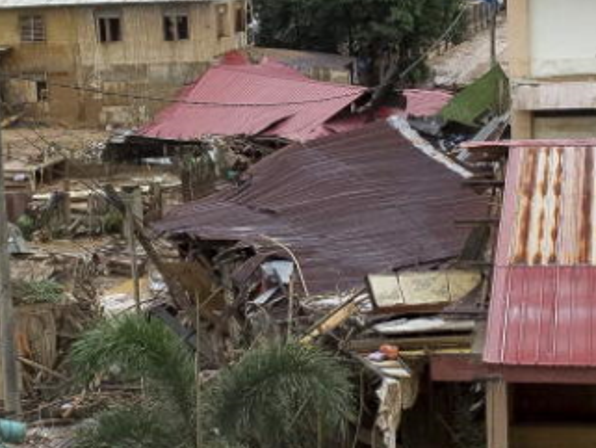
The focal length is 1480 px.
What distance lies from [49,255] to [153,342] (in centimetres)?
2053

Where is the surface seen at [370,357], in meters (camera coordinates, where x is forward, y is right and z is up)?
(16.24, 0.79, -1.46)

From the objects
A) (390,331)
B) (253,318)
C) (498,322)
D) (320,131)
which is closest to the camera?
(498,322)

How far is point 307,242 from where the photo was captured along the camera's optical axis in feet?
69.3

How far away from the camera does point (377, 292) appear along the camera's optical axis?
17.3 meters

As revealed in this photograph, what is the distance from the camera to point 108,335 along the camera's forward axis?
13.9 meters

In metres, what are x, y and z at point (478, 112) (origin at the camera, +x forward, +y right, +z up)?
(33.18, 3.98, 2.47)

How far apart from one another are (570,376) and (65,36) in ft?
133

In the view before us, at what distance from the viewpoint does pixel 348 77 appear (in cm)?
5435

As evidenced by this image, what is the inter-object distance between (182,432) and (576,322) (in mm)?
3789

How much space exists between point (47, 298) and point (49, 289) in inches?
33.8

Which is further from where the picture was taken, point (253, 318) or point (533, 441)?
point (253, 318)

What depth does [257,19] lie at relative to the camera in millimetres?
59390

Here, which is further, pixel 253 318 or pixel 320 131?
pixel 320 131

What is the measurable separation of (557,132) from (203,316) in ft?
27.3

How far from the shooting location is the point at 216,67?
4886 cm

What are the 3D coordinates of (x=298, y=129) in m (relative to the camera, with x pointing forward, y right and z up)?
(41.40, -0.01, 2.64)

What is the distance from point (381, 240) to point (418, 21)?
3552 centimetres

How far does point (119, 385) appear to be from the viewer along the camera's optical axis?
70.7 feet

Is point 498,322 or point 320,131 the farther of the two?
point 320,131

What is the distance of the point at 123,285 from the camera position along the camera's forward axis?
32325 mm

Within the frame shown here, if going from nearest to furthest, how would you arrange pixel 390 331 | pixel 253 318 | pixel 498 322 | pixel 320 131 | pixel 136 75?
1. pixel 498 322
2. pixel 390 331
3. pixel 253 318
4. pixel 320 131
5. pixel 136 75

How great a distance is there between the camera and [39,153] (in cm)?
4655
